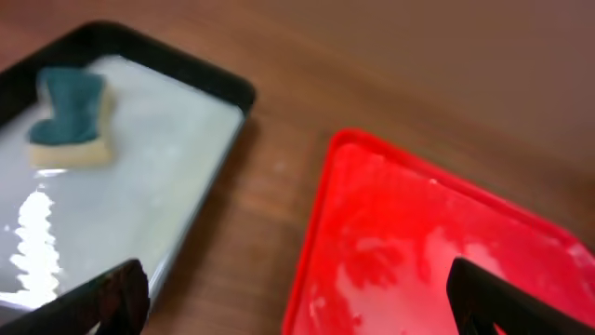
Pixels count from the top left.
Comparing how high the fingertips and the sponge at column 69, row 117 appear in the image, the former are lower.
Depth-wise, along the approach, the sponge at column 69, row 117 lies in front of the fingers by 165mm.
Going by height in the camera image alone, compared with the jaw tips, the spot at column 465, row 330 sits lower.
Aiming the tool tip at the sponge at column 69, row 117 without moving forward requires 185mm left and 2mm up.
